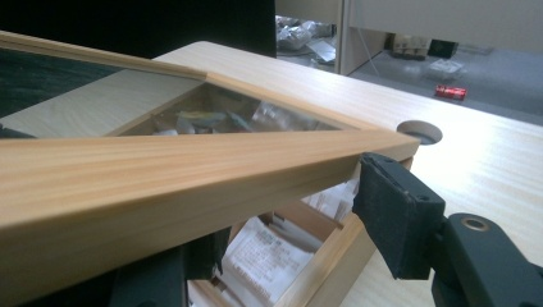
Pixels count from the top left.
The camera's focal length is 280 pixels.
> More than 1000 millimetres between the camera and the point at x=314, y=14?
Yes.
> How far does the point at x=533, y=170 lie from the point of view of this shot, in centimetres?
~26.9 centimetres.
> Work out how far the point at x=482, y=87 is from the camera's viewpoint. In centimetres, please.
~153.0 centimetres.
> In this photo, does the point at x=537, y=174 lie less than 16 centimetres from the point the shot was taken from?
No.
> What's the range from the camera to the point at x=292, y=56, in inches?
~79.1 inches.
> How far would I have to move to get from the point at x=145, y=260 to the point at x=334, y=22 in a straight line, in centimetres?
~177.7 centimetres.
